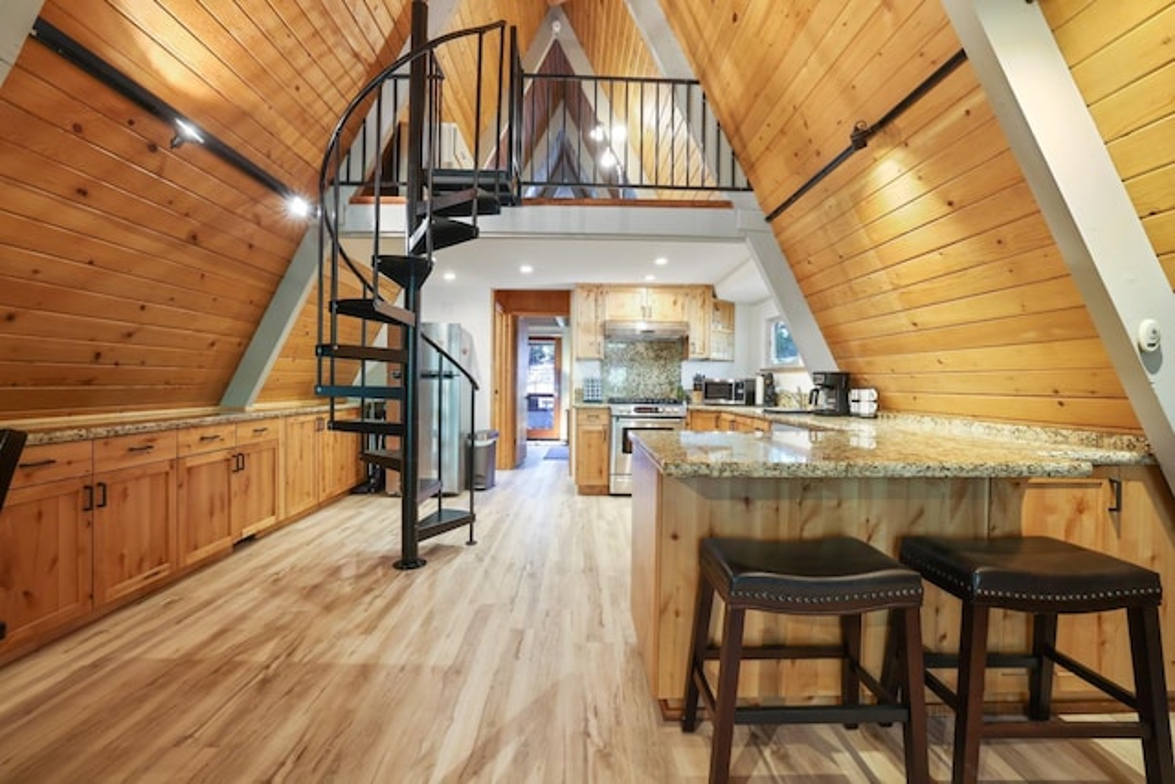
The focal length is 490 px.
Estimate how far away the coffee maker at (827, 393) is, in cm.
322.7
